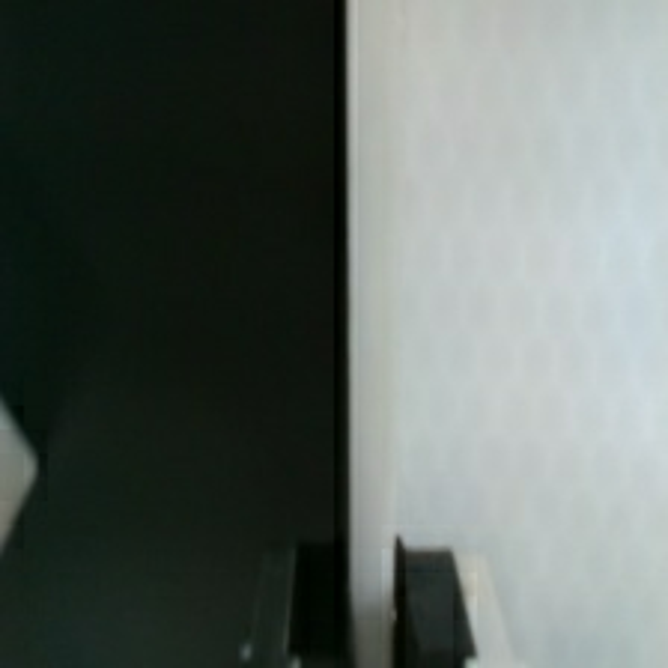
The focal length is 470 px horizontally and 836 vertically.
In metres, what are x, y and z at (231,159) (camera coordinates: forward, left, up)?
(0.113, 0.026, 0.023)

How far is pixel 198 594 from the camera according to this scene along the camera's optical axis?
0.132 m

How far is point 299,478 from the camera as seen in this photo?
0.122 m

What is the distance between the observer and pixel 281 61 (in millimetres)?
109

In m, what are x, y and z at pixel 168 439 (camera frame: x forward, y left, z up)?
(0.126, 0.046, -0.017)

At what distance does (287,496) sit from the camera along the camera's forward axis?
123 millimetres

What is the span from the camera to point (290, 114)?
110mm

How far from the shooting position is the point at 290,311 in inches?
4.59

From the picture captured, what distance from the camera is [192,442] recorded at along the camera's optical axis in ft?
0.411

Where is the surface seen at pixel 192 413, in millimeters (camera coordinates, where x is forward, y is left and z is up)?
(124, 39, -13)

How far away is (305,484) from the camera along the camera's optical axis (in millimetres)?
122

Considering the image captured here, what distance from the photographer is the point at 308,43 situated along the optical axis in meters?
0.107
